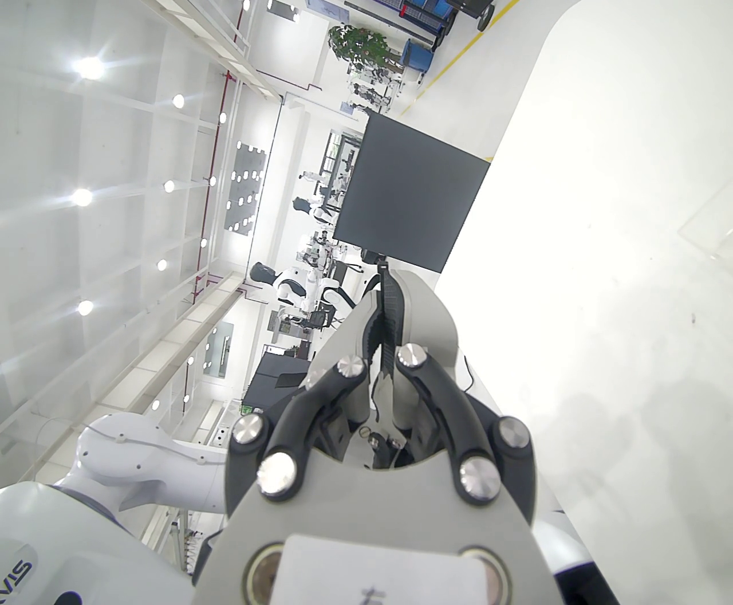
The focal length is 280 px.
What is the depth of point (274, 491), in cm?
5.8
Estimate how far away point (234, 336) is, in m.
6.259
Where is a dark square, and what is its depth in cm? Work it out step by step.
Position in the image: (413, 195)
Edge pixels: (379, 254), (431, 136)
Span in pixels = sqrt((431 - 379)^2 + (254 - 136)^2) = 129 px
True span ≈ 69.9 cm
Distance = focal length * true span / span in pixels = 280 * 69.9 / 129 = 151.7 cm
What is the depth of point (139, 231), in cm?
454.6
